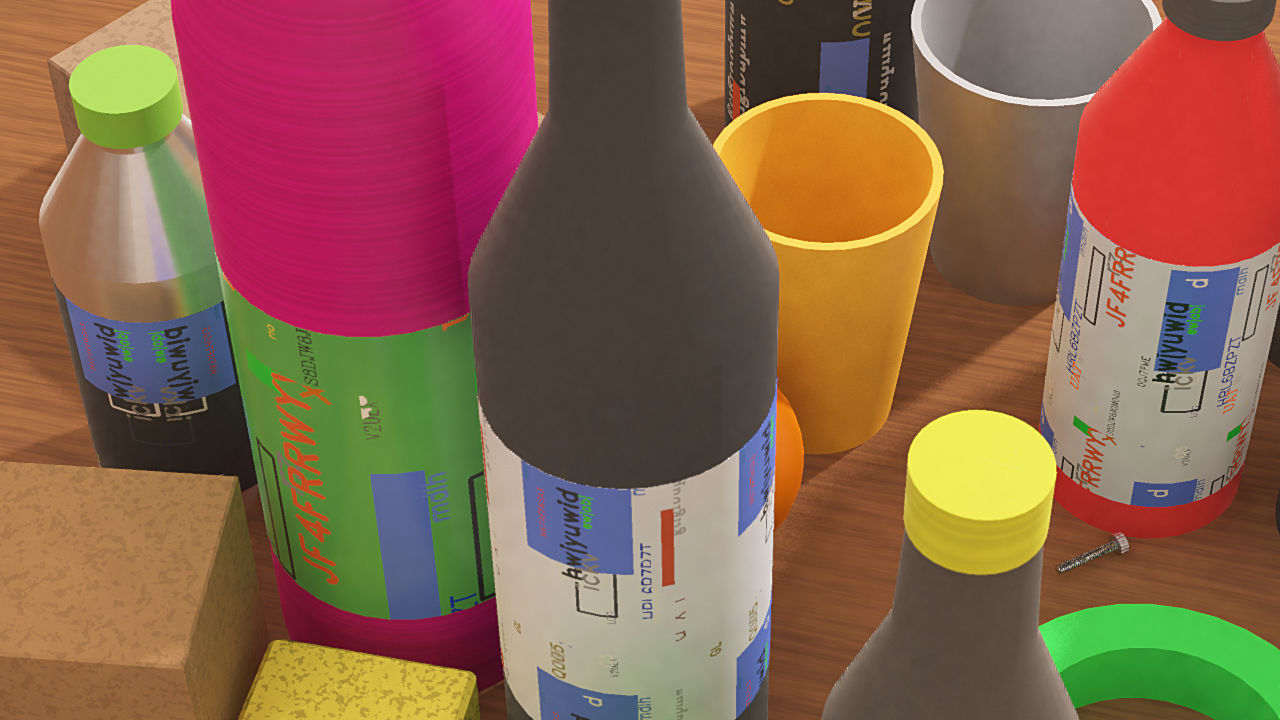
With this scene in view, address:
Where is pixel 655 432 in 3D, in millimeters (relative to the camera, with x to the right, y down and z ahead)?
(4, 17, 622)

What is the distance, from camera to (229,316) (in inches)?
27.53

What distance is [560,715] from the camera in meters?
0.711

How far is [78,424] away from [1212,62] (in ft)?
1.268

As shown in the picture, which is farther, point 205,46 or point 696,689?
point 696,689

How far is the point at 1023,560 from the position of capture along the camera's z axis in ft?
1.750

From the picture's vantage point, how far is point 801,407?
826mm

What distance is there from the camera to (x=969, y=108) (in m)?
0.823

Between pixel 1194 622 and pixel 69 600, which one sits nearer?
pixel 69 600

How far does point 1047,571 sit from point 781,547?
83 mm

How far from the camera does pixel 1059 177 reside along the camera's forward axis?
2.751ft

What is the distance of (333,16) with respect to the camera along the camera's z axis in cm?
60.5

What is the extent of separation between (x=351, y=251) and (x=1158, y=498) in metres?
0.288

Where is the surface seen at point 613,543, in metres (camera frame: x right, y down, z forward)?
(-0.007, 0.046, 0.651)

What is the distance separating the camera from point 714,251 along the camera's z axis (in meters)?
0.607

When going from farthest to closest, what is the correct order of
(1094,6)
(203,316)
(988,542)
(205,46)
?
(1094,6) > (203,316) > (205,46) > (988,542)

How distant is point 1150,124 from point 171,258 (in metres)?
0.278

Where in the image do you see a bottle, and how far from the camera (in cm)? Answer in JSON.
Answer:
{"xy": [144, 278], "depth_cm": 74.5}
